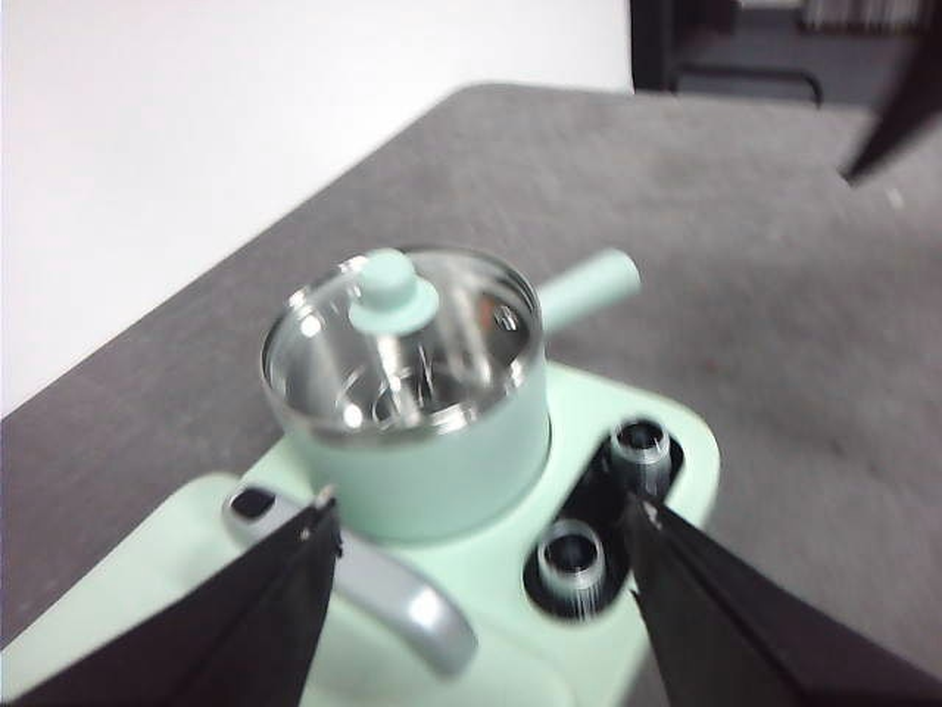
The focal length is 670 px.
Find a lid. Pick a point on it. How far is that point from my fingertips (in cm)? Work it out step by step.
Where the fingertips would meet: pixel (487, 514), depth ≈ 12.3 cm
Lid: pixel (409, 339), depth ≈ 36.8 cm
Ahead = object depth − fingertip depth = 36.8 − 12.3 = 24.5 cm
Right of the fingertips ≈ -4.1 cm
Down from the fingertips ≈ -3.8 cm
Distance = √(ahead² + right² + down²) = √(24.5² + (-4.1)² + (-3.8)²) = 25.1 cm
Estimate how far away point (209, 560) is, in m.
0.353
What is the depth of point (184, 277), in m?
0.718
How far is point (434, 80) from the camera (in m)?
0.976
